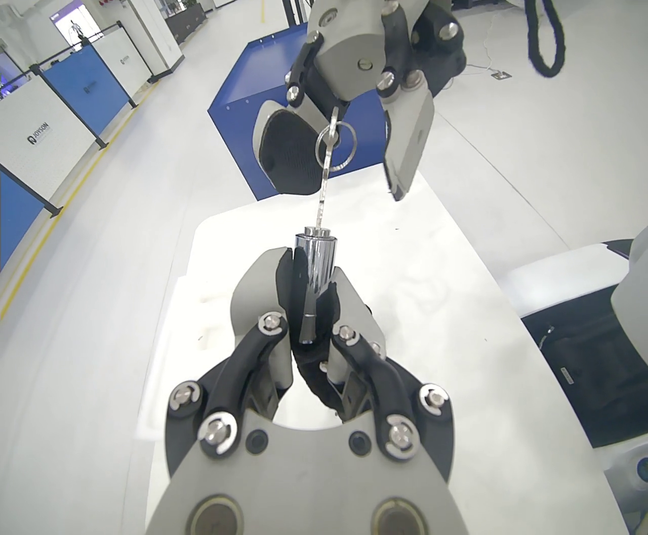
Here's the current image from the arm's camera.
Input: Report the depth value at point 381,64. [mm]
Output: Approximately 122 millimetres
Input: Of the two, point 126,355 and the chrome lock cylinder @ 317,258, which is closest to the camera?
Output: The chrome lock cylinder @ 317,258
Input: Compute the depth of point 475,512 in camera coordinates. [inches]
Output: Approximately 9.5 inches
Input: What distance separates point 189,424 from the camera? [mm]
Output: Approximately 65 millimetres
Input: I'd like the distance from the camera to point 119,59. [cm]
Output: Approximately 398.5 centimetres
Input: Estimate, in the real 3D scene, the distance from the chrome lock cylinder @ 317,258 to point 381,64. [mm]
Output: Approximately 109 millimetres
